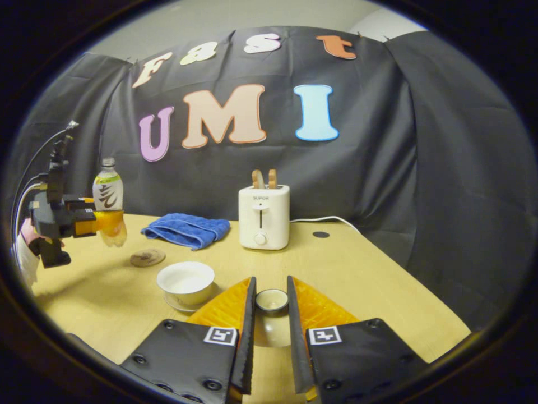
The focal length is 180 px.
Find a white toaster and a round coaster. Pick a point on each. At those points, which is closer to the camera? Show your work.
White toaster: at (264, 203), depth ≈ 44.5 cm
Round coaster: at (147, 257), depth ≈ 36.0 cm
Comparison: 36.0 < 44.5
Closer: round coaster
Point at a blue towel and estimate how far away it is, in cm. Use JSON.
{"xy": [190, 230], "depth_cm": 50.1}
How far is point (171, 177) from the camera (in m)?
0.770
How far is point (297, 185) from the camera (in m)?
0.703
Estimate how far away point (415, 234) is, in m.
0.544
